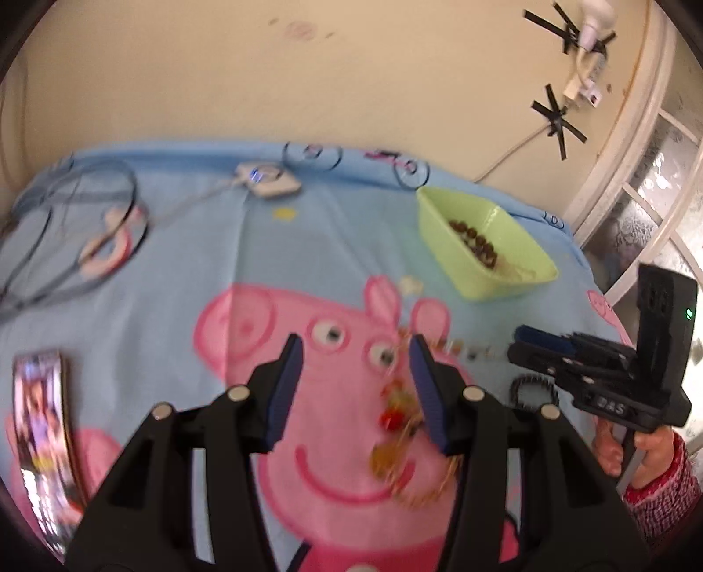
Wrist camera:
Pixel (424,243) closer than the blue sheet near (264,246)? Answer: no
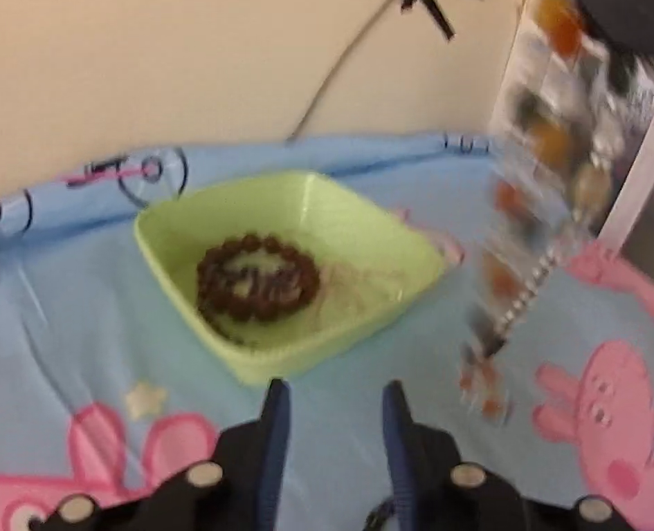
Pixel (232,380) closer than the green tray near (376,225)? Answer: yes
